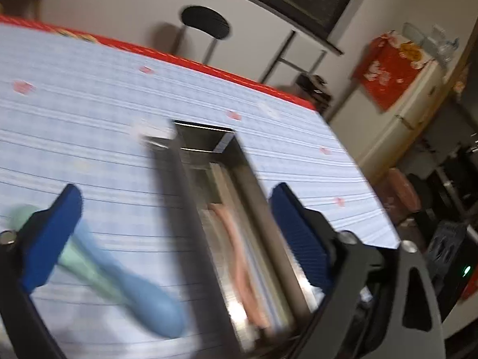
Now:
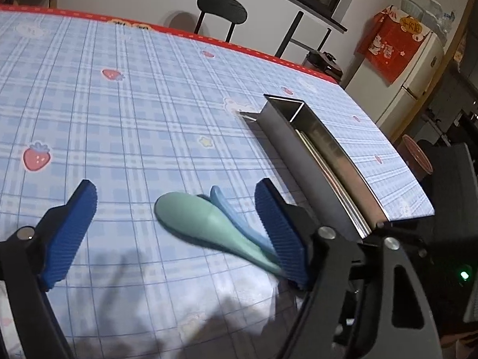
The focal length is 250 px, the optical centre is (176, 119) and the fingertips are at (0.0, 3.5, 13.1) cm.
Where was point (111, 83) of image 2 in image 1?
[16, 97]
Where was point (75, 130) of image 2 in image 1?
out of view
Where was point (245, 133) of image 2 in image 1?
[141, 161]
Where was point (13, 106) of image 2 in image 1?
out of view
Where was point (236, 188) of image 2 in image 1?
[92, 221]
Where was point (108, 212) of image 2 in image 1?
out of view
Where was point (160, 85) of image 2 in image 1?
[66, 102]
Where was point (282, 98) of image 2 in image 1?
[195, 126]
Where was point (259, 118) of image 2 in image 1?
[170, 145]
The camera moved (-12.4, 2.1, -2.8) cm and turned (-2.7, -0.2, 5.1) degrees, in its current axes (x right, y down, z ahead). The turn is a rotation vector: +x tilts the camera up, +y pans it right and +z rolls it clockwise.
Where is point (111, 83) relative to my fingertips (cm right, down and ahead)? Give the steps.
In image 1: (16, 97)
Lens distortion: too large to triangulate
Estimated depth ≈ 29.6 cm
Right of the camera ≈ -8.0 cm
Down from the camera ≈ -4.3 cm
From the fingertips = (right, down, depth) - fingertips = (-8.0, -4.3, 29.6) - (0.0, 3.5, 13.1) = (-8.0, -7.8, 16.5) cm
Between the fingers? no
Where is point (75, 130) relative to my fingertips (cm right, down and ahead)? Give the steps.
In image 1: out of view, so can't triangulate
Estimated depth ≈ 22.1 cm
Right of the camera ≈ -9.5 cm
Down from the camera ≈ 1.0 cm
From the fingertips = (right, down, depth) - fingertips = (-9.5, 1.0, 22.1) - (0.0, 3.5, 13.1) = (-9.5, -2.5, 9.0) cm
Between the fingers? no
